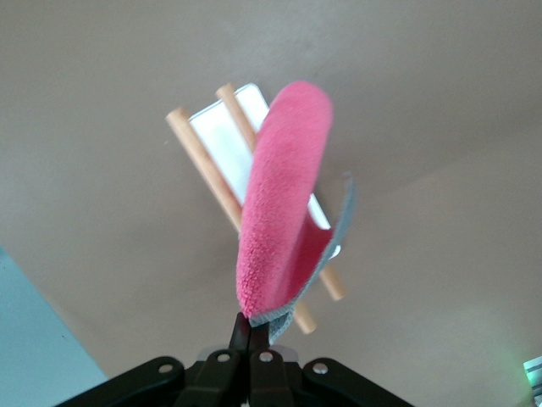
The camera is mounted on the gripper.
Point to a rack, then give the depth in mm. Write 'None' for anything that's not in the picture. column 217, row 173, 367 mm
